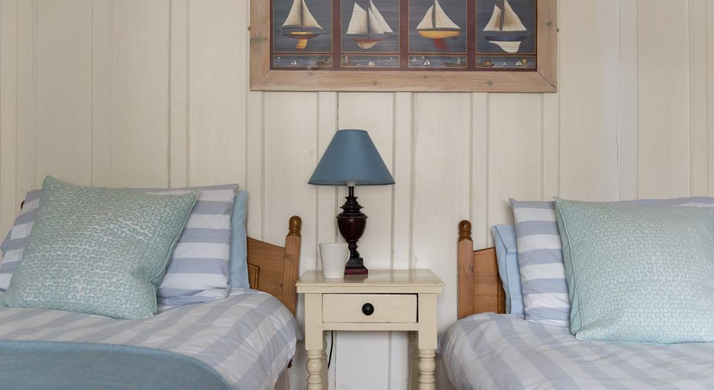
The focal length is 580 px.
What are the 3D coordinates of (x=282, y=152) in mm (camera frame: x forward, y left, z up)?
(2148, 279, 158)

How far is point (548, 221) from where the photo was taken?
1.85m

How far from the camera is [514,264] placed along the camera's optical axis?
194cm

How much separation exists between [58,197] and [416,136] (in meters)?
1.21

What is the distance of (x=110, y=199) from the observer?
167cm

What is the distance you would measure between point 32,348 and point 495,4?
185cm

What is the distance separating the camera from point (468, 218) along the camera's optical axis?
2141 millimetres

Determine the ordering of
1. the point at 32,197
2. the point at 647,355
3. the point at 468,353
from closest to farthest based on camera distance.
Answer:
the point at 647,355
the point at 468,353
the point at 32,197

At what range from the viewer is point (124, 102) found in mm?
2156

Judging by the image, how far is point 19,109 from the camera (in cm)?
217

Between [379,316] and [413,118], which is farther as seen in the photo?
[413,118]

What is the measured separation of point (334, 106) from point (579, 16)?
38.7 inches

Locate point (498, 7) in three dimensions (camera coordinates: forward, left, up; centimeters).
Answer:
(214, -53, 70)

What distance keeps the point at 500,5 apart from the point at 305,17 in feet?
2.38

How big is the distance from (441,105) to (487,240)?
0.53 metres

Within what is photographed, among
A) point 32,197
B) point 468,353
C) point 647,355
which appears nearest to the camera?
point 647,355

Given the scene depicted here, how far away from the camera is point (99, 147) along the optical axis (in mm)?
2160

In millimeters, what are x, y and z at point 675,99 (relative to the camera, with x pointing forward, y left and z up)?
(2158, -1195, 357)

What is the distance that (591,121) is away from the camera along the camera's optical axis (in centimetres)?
216

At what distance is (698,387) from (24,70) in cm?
234

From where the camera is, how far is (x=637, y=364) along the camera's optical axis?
47.7 inches

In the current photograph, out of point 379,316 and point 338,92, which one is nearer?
point 379,316
